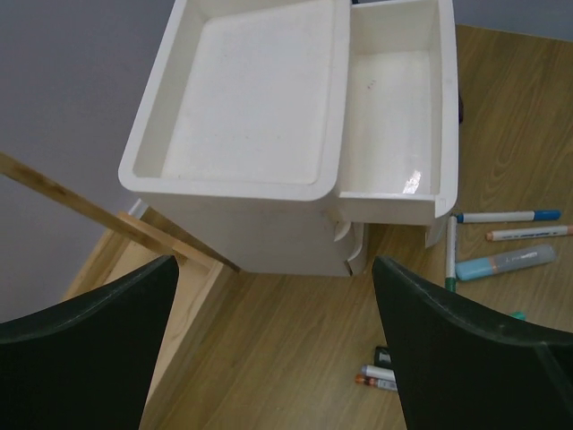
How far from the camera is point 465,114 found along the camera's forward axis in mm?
552

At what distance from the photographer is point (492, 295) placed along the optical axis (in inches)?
17.44

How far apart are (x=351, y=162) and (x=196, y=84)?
0.632 feet

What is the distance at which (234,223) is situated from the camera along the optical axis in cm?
35.1

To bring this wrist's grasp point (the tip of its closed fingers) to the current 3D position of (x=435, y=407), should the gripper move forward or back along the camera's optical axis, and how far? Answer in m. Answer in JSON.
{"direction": "back", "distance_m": 0.061}

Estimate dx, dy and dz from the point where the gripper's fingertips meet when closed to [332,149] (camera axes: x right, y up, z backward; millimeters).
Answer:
(43, 78, -148)

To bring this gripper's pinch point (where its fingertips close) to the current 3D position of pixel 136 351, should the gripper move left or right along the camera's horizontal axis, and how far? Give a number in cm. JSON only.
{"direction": "left", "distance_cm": 4.2}

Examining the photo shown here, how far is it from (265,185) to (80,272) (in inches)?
18.03

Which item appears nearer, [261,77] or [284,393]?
[261,77]

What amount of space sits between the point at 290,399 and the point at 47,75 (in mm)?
542

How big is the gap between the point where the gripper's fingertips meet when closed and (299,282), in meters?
0.38

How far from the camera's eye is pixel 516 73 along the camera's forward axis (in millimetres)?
554

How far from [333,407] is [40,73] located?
581 millimetres

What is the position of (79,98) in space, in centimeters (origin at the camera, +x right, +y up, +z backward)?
(-30.9, 17.9, -51.2)

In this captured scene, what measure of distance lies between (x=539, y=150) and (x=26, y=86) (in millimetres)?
707

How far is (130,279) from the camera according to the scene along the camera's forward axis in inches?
4.44

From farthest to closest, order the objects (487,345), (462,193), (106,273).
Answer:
1. (106,273)
2. (462,193)
3. (487,345)

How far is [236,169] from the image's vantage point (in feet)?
1.08

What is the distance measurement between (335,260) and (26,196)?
0.44 meters

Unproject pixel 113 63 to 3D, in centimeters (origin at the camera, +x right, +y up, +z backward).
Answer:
(-27.1, 24.1, -53.6)

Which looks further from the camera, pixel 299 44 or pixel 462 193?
pixel 462 193

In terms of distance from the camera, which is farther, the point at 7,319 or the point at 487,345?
the point at 7,319

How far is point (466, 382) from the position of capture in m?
0.07

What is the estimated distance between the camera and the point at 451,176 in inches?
11.13

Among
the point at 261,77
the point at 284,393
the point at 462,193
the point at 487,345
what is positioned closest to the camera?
the point at 487,345

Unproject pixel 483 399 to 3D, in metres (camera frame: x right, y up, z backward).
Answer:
(0.038, -0.035, -0.067)

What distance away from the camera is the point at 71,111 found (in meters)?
0.51
